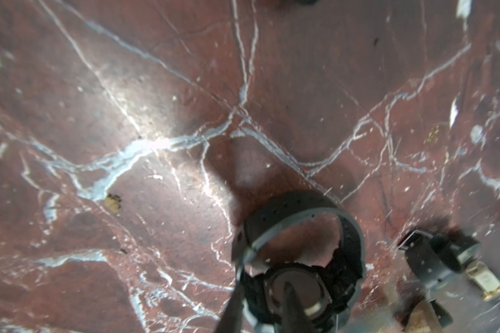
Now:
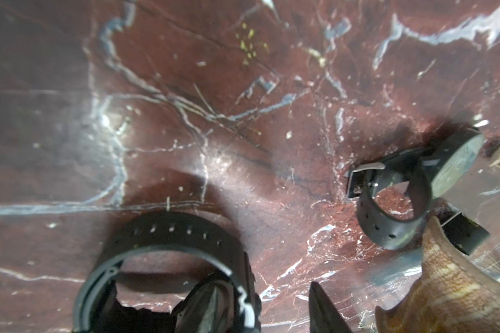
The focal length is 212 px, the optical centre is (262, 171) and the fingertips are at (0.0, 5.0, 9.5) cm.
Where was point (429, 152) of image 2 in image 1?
[453, 241]
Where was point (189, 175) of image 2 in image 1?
[353, 181]
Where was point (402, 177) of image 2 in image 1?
[433, 250]
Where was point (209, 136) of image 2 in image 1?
[381, 165]
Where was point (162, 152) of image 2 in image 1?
[357, 160]
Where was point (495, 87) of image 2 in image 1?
[489, 220]
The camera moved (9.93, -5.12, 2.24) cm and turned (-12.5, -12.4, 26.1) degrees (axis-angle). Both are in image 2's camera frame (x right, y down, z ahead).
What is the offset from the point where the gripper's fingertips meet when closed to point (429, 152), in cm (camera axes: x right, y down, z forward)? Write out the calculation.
Match in image 1: (453, 241)
Lens distortion: small
Without the rotation = (453, 241) rotated by (12.5, 12.4, -26.1) degrees = (561, 79)
Disparity in x = 561 - 429 = 132 px
Pixels from centre = 561 - 262 = 299 px
Depth = (focal length * move right - pixels from centre * move ahead) / disparity = (212 * 9.93 - 299 * 2.24) / 132 = (2105.16 - 669.76) / 132 = 1435.4 / 132 = 10.9 cm
Right of the camera = (x - centre x) * depth / focal length = (429 - 262) * 10.9 / 212 = 8.6 cm
Down from the camera = (y - centre y) * depth / focal length = (152 - 171) * 10.9 / 212 = -1.0 cm
From the fingertips = (right, down, depth) - fingertips = (8.6, -1.0, 10.9) - (0.0, 5.0, 9.5) = (8.6, -6.0, 1.4) cm
Between the fingers? no
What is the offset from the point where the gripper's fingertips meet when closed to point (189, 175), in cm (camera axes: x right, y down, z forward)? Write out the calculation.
Match in image 1: (353, 181)
Lens distortion: small
Without the rotation = (353, 181) rotated by (12.5, 12.4, -26.1) degrees = (400, 74)
Disparity in x = 400 - 189 = 211 px
Pixels from centre = 400 - 262 = 138 px
Depth = (focal length * move right - pixels from centre * move ahead) / disparity = (212 * 9.93 - 138 * 2.24) / 211 = (2105.16 - 309.12) / 211 = 1796.04 / 211 = 8.5 cm
Right of the camera = (x - centre x) * depth / focal length = (189 - 262) * 8.5 / 212 = -2.9 cm
Down from the camera = (y - centre y) * depth / focal length = (175 - 171) * 8.5 / 212 = 0.2 cm
From the fingertips = (right, down, depth) - fingertips = (-2.9, 0.2, 8.5) - (0.0, 5.0, 9.5) = (-2.9, -4.8, -1.0) cm
Between the fingers? no
